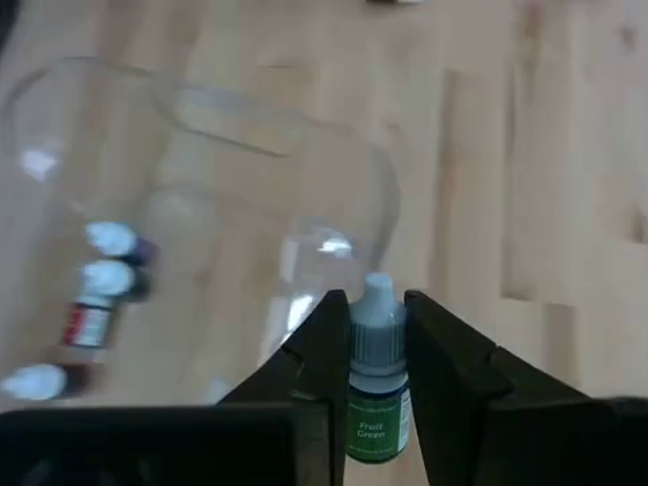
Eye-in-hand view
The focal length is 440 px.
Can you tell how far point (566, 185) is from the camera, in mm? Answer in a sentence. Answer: Seen from the camera, point (566, 185) lies at a depth of 273 mm.
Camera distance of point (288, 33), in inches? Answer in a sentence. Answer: Measured from the camera, point (288, 33) is 12.4 in away.
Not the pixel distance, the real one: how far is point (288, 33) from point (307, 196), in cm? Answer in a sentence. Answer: The actual distance between point (288, 33) and point (307, 196) is close to 12.7 cm.
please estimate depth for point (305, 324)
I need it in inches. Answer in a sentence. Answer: Point (305, 324) lies at roughly 3.4 in from the camera.
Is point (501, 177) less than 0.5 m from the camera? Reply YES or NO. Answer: YES.
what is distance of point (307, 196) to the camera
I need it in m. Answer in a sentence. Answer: Seen from the camera, point (307, 196) lies at a depth of 0.281 m.
